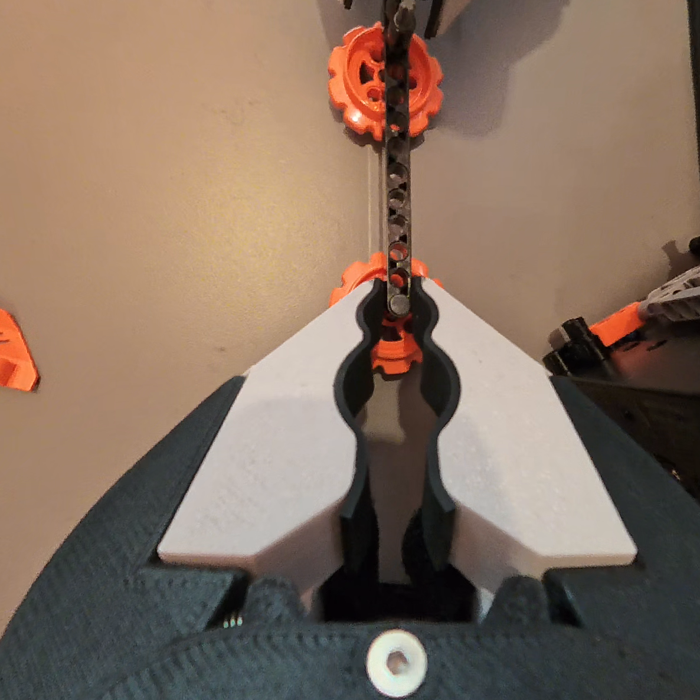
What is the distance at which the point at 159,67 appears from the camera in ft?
0.535

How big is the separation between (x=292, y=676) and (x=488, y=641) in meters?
0.021

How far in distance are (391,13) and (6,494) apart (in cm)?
18.8

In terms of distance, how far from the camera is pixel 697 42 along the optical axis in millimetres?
177

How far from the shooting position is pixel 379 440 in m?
0.168

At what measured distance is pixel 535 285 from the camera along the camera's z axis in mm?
174

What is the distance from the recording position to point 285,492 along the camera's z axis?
0.074m

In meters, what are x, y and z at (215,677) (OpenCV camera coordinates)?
(-0.013, 0.033, 0.051)

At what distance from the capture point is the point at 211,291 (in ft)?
0.538

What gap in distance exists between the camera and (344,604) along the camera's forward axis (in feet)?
0.539

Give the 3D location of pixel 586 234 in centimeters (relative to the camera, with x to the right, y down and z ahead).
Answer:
(9.4, -4.6, 17.5)

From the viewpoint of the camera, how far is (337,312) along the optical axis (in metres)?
0.116

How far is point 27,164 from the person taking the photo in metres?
0.159

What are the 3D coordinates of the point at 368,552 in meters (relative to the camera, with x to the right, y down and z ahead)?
(0.008, 0.069, 0.165)
